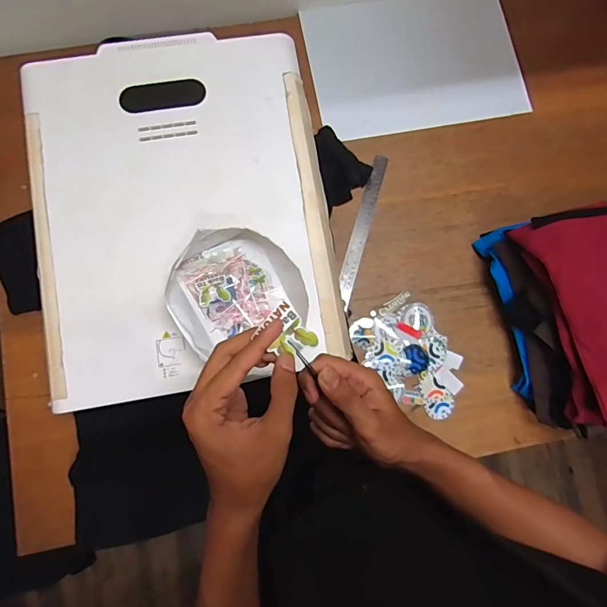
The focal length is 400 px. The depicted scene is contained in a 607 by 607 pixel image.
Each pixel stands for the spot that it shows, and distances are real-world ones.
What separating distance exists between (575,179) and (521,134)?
0.14 meters

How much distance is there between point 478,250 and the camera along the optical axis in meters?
0.73

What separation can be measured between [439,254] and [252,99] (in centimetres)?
41.7

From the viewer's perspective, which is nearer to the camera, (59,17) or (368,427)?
(368,427)

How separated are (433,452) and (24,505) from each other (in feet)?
2.17

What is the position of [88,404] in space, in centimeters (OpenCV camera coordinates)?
(-28.2, 13.2, 52.4)

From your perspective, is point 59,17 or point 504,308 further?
point 59,17

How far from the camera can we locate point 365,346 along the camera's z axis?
0.71m

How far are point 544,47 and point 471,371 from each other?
0.88 metres

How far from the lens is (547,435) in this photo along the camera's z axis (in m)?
0.70

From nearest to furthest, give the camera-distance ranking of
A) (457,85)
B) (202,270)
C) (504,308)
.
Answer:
1. (202,270)
2. (504,308)
3. (457,85)

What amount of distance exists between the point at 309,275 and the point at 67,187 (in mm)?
360

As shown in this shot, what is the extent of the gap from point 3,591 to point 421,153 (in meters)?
1.74

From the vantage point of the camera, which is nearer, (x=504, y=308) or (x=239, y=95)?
(x=239, y=95)

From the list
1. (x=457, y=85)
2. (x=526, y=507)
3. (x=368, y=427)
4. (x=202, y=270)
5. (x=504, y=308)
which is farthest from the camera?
(x=457, y=85)

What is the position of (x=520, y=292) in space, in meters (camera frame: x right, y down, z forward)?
(0.364, -0.019, 0.668)

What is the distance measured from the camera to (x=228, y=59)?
0.59 metres

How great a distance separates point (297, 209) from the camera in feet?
1.87

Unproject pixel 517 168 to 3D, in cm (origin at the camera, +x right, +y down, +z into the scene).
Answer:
(40.7, -25.6, 76.1)

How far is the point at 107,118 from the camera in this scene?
1.888 feet

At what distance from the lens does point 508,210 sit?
2.463ft

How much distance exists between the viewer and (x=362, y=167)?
744 mm

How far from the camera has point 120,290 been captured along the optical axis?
1.787ft
